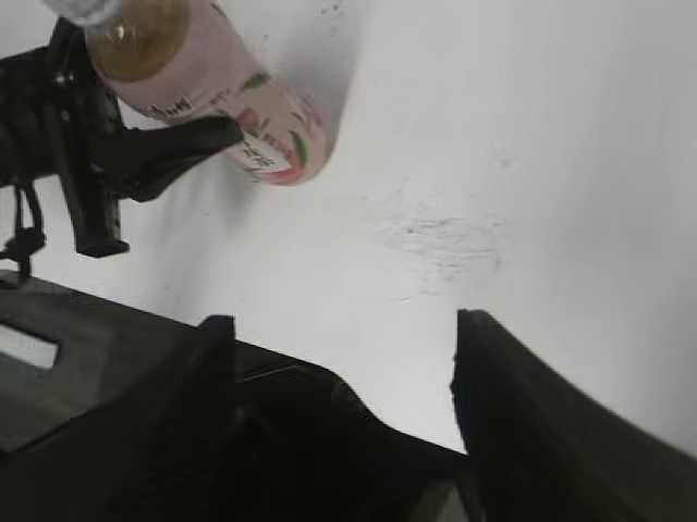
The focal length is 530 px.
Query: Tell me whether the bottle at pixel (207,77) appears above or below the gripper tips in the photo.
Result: above
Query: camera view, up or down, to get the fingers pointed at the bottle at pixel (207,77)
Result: up
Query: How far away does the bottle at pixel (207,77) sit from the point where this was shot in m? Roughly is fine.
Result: about 0.25 m
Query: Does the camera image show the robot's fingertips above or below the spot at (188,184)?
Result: below
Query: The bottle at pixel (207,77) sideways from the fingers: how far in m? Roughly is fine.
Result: 0.06 m left
